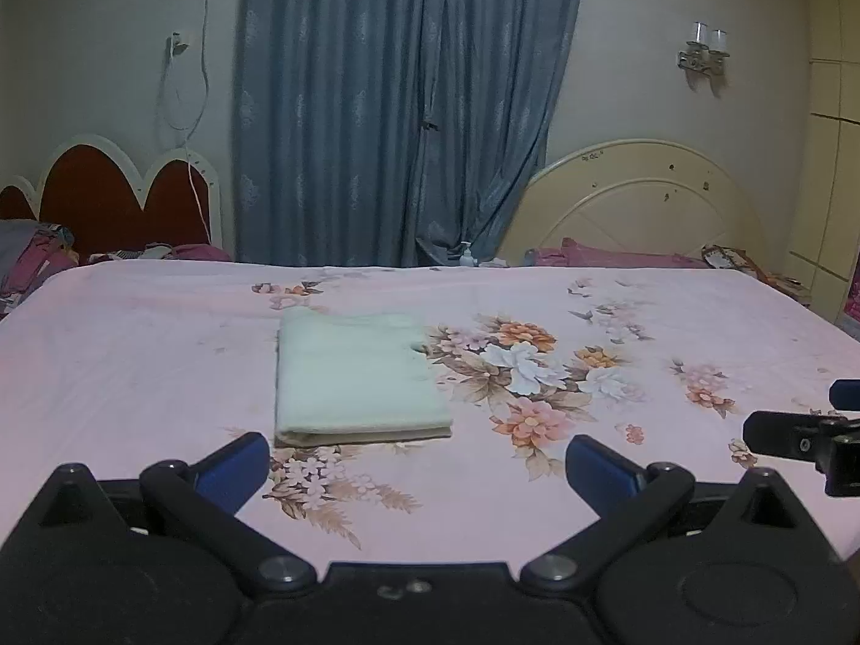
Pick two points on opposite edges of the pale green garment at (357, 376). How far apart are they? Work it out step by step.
Actual size ≈ 18.4 cm
Edge pixels: (276, 376), (435, 376)
Size in the image = 435 - 276 = 159 px
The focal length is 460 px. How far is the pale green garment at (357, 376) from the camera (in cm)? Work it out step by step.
Depth = focal length * actual size / size in the image = 460 * 18.4 / 159 = 53.2 cm
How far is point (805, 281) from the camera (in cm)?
213.1
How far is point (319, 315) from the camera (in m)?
0.66
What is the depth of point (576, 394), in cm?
55.5
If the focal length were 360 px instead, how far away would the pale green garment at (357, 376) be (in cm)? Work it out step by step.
Depth = focal length * actual size / size in the image = 360 * 18.4 / 159 = 41.7 cm
